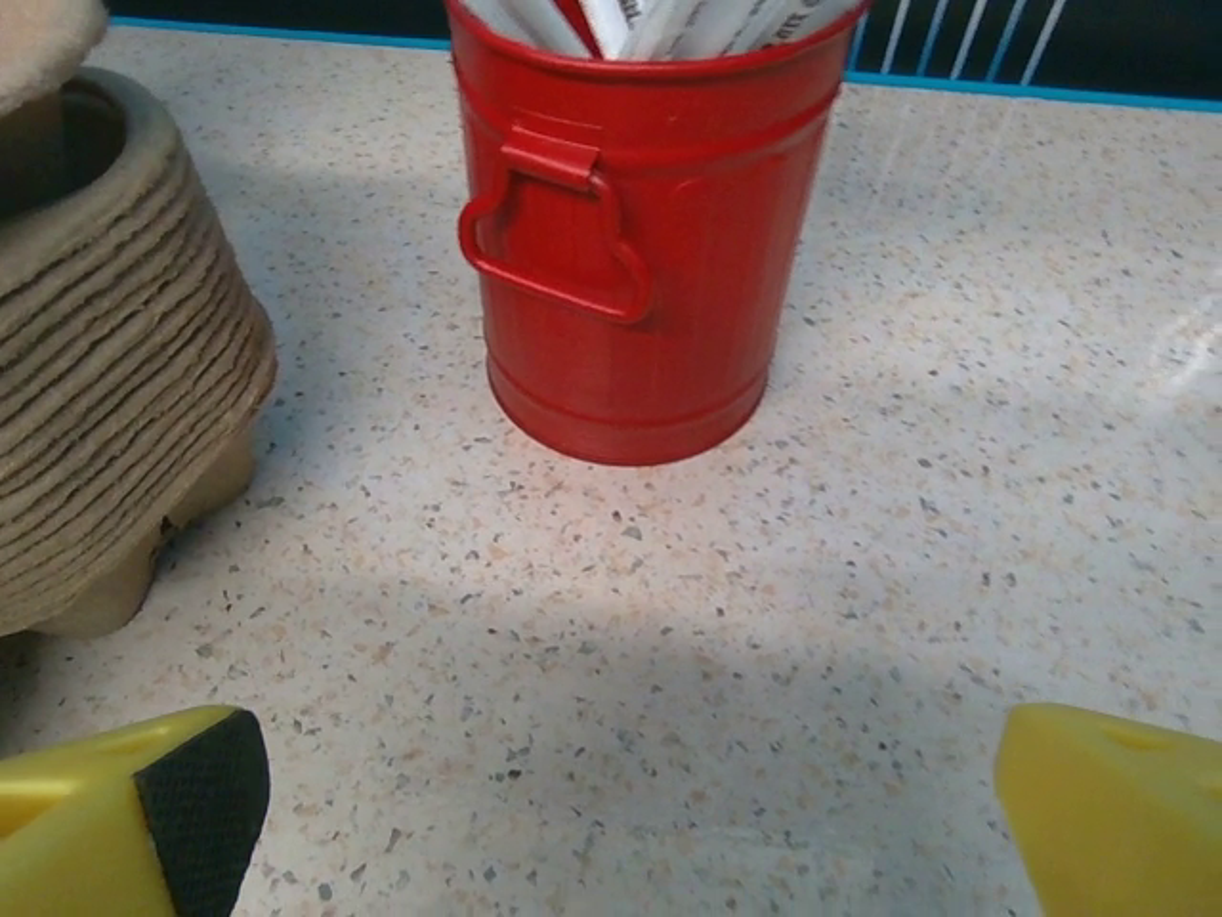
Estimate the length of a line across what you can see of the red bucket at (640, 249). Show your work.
True size ≈ 8.0 cm
Edges: (459, 233), (799, 233)
Apparent size = 799 − 459 = 340 px
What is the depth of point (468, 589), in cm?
19.3
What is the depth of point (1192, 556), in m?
0.203
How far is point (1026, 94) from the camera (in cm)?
38.5
